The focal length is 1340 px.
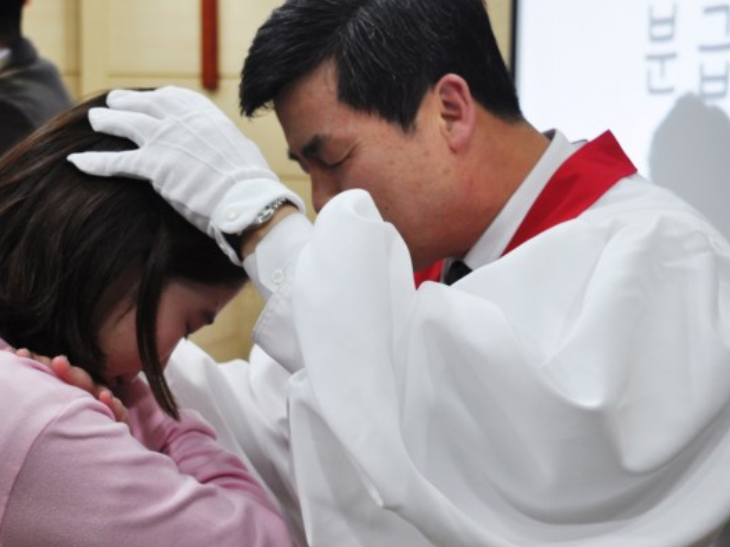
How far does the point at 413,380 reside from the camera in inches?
39.4

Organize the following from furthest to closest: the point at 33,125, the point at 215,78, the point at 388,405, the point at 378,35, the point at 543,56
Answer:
the point at 215,78
the point at 543,56
the point at 33,125
the point at 378,35
the point at 388,405

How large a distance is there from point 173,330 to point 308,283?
23 centimetres

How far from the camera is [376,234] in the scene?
1.04 metres

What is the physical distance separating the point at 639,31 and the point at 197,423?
6.34 feet

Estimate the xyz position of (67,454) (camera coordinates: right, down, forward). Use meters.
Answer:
(-0.24, 0.15, 1.07)

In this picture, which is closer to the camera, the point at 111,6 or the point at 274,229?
the point at 274,229

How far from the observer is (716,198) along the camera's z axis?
2680 millimetres

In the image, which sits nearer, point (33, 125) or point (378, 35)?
point (378, 35)

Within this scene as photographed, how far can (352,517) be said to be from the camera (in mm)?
982

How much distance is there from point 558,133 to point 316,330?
0.59 m

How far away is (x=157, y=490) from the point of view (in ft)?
3.62

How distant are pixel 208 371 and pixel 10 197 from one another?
1.42ft

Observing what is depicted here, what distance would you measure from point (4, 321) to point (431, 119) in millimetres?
484

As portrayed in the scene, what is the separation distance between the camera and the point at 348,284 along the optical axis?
101cm

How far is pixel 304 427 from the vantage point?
101 cm

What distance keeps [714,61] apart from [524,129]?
1359 mm

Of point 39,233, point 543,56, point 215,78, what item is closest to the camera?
point 39,233

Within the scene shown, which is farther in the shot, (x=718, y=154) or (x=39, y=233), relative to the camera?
(x=718, y=154)

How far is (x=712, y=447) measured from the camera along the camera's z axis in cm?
103

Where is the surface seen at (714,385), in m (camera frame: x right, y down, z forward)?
(0.26, 0.08, 1.02)

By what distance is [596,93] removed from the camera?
3129 mm

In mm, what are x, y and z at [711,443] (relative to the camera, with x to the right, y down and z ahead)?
(265, 131, 1033)
